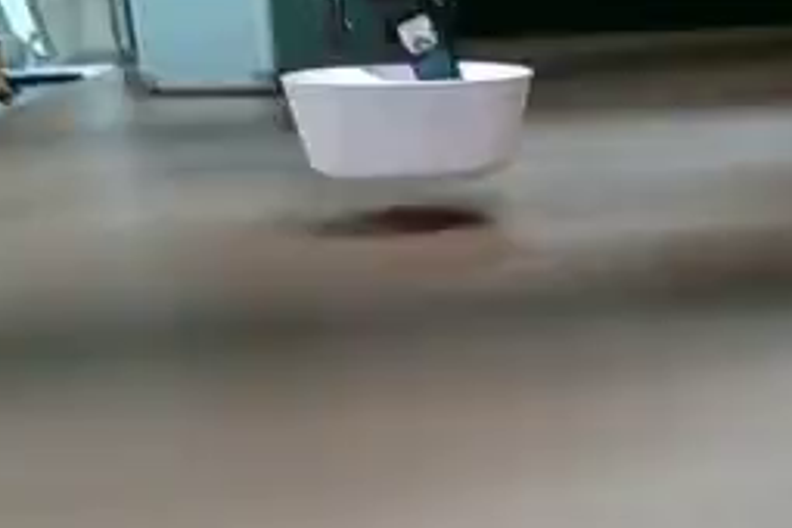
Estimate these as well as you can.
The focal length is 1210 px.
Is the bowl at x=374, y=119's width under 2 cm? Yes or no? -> No
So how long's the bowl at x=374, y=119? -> 10.2 cm
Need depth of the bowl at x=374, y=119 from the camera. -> 53.3 cm
